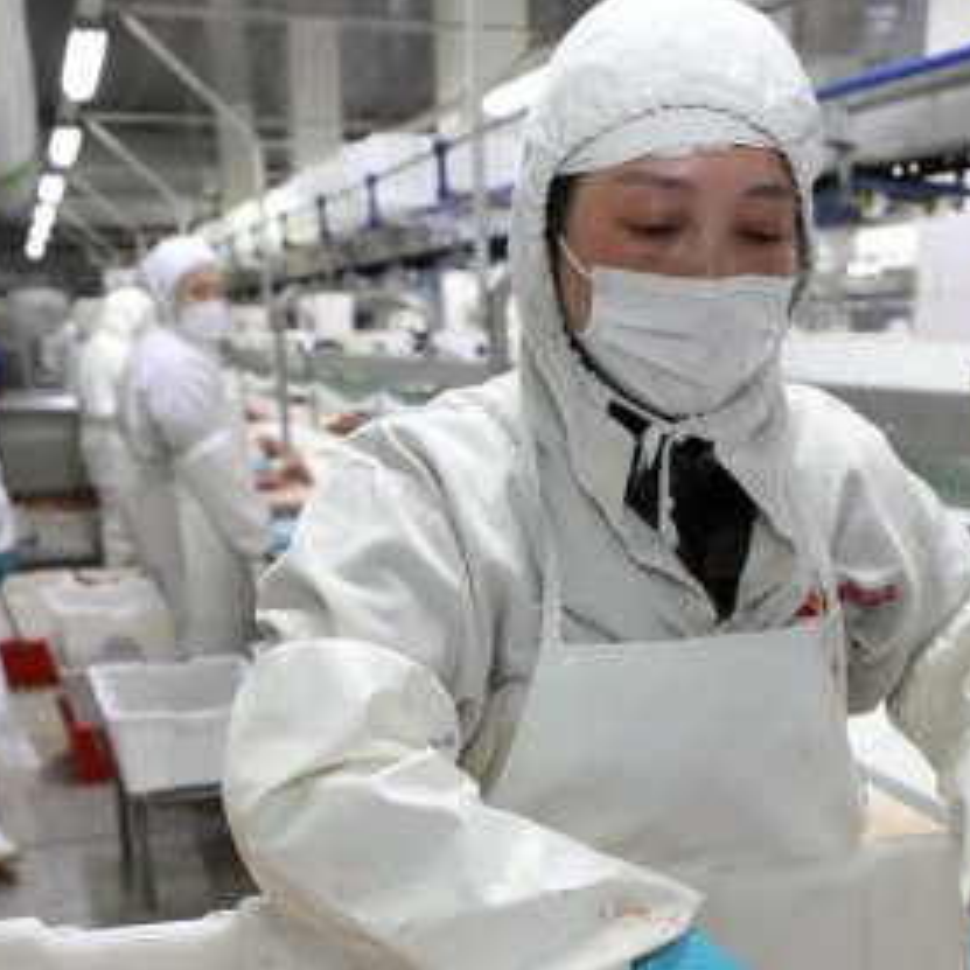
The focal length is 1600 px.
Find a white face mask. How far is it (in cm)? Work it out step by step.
Position in the image: (681, 334)
Edge pixels: (579, 330), (786, 337)
Apparent size = √((786 - 579)² + (337 - 330)²) = 207 px
True size ≈ 13.3 cm
Distance from the camera = focal length × true size / apparent size = 1600 × 13.3 / 207 = 102.8 cm
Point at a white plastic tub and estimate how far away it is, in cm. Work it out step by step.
Position in the image: (166, 719)
Edge pixels: (117, 758), (243, 663)
Apparent size = √((243 - 117)² + (758 - 663)²) = 158 px
True size ≈ 22.6 cm
Distance from the camera = focal length × true size / apparent size = 1600 × 22.6 / 158 = 228.9 cm
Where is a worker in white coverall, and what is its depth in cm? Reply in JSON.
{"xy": [656, 618], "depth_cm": 109.9}
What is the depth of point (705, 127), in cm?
98.4
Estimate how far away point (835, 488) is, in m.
1.192
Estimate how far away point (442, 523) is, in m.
1.039
